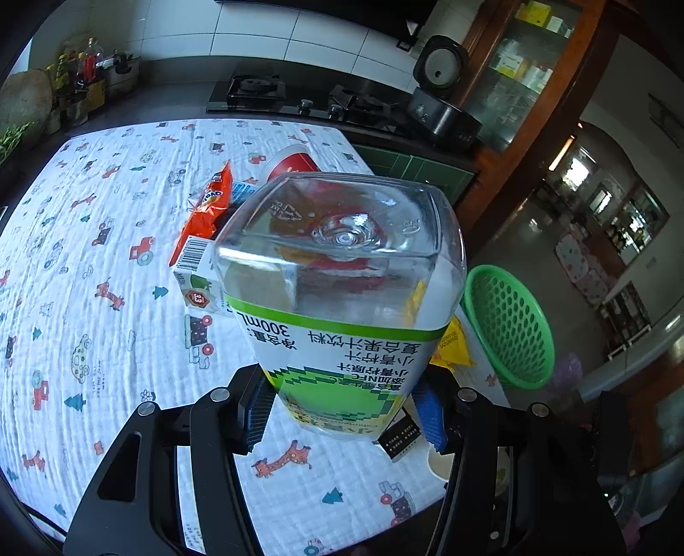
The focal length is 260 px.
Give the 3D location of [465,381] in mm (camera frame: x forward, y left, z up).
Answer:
(280, -147, -129)

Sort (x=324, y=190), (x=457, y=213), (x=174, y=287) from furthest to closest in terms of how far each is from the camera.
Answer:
1. (x=457, y=213)
2. (x=174, y=287)
3. (x=324, y=190)

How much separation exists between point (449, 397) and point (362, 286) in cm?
5.6

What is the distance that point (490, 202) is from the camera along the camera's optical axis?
1.044 metres

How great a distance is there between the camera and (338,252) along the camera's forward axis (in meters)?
0.063

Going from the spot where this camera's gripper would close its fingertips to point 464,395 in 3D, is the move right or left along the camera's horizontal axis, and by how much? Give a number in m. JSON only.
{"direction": "right", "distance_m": 0.042}

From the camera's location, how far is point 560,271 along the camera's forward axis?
8.756ft

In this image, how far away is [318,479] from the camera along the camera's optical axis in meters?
0.173

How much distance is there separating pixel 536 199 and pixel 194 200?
597.5 cm

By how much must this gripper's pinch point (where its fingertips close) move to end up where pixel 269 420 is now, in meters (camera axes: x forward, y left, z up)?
(0.064, 0.063, -0.088)

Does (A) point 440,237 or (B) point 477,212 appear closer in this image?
(A) point 440,237

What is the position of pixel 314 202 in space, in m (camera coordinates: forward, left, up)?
(0.080, 0.009, 0.023)

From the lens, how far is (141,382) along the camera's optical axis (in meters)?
0.169

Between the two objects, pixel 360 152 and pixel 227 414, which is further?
pixel 360 152

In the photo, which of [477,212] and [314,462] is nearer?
[314,462]

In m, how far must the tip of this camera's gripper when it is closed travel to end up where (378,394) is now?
0.044

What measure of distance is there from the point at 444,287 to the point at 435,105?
1.098 m

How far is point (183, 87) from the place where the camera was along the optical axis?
661 mm

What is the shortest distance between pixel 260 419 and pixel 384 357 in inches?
2.13

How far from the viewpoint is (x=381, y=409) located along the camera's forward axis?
0.099 metres

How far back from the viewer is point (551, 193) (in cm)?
406.4

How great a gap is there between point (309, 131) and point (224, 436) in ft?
2.157

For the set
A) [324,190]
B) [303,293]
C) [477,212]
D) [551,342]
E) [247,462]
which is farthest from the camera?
[477,212]

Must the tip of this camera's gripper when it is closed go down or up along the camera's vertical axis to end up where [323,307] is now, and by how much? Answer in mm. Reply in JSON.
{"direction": "up", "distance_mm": 27}

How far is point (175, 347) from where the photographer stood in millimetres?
202

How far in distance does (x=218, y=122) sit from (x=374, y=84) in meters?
0.923

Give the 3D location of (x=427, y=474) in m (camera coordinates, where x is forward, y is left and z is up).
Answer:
(0.197, -0.082, -0.196)
